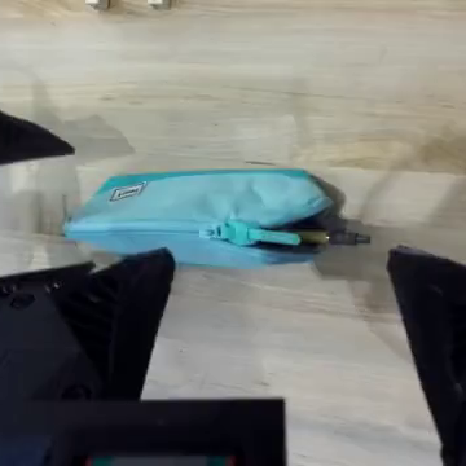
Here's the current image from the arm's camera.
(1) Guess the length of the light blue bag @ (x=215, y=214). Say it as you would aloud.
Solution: Twenty-one centimetres
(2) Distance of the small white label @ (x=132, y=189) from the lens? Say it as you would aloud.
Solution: Forty-two centimetres
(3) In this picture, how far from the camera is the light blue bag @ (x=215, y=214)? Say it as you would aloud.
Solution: Thirty-seven centimetres
